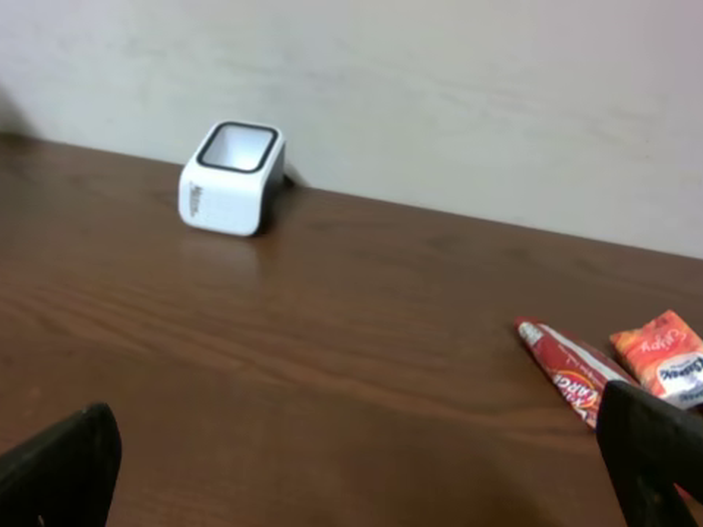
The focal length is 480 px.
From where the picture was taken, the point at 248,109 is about 59.6 centimetres away.
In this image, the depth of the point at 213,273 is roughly 43.6 centimetres.
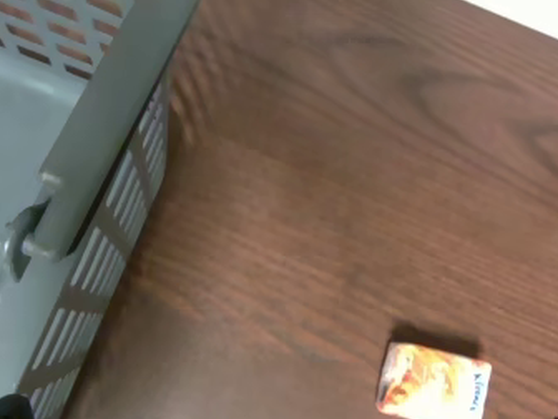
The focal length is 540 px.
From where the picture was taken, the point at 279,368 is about 40.8 centimetres away.
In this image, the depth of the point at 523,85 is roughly 48.9 centimetres.
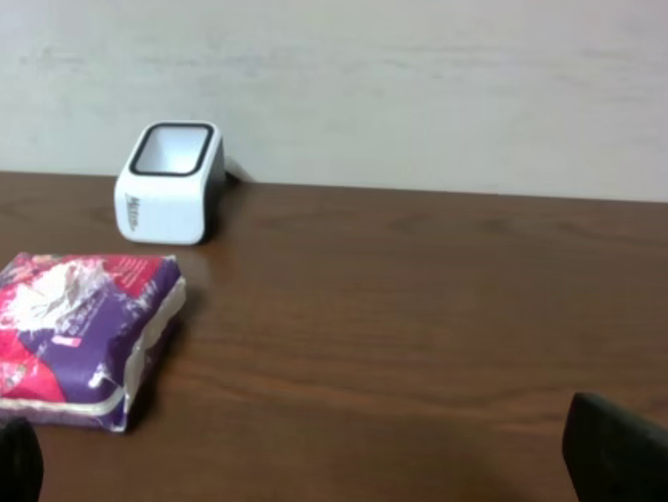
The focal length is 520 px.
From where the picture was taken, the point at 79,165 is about 63.8 centimetres away.
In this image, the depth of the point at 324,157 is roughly 59.5 centimetres.
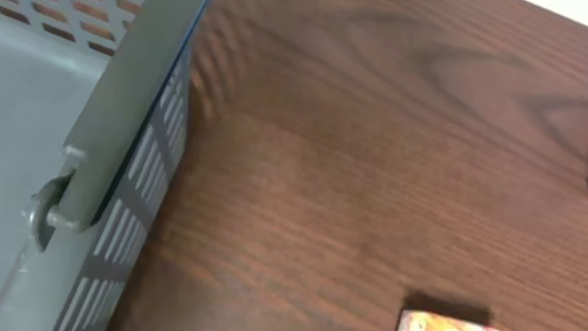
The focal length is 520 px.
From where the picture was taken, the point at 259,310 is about 40.7 centimetres away.
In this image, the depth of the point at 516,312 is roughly 42.4 centimetres.
